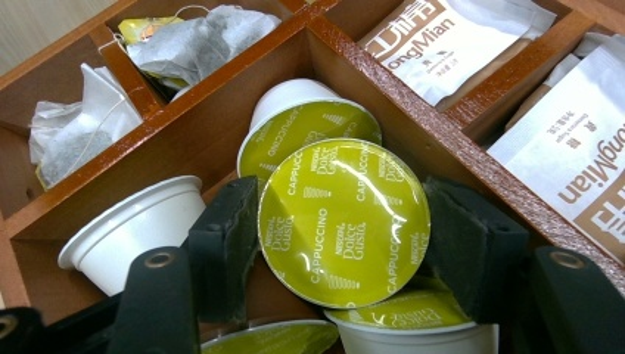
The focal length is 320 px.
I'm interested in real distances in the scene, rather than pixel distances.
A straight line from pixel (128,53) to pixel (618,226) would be 0.166 m long.
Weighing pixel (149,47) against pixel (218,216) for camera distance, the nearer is pixel (218,216).
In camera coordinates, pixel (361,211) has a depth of 0.097 m.
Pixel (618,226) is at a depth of 0.087 m.
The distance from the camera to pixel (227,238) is 0.068 m.
